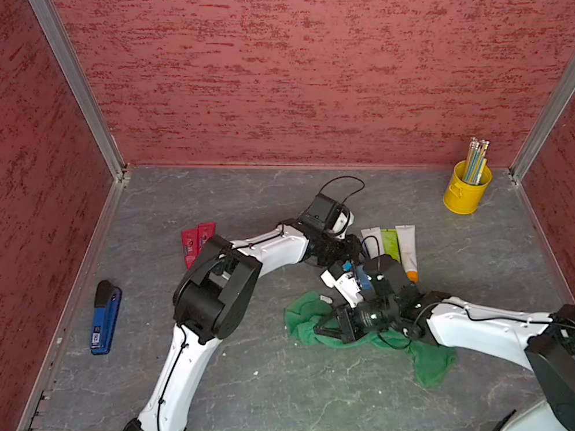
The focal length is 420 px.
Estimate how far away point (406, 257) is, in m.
1.02
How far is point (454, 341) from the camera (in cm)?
61.3
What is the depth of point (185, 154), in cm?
123.2
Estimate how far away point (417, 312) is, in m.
0.66
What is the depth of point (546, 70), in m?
1.03
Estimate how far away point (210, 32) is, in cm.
94.3
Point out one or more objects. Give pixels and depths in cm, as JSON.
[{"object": "bundle of pencils", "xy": [479, 148], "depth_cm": 105.4}, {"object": "yellow cup", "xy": [461, 197], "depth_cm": 108.1}]
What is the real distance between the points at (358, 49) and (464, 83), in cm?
28.7
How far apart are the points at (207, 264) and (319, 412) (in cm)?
41.4
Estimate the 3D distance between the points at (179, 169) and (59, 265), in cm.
41.2
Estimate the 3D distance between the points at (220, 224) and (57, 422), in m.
0.54
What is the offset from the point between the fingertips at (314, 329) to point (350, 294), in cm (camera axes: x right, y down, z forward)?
6.7, -7.9, -4.0
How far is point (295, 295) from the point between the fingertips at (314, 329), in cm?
14.8
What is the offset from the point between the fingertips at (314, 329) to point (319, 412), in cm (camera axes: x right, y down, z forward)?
0.8, 15.5, -2.5
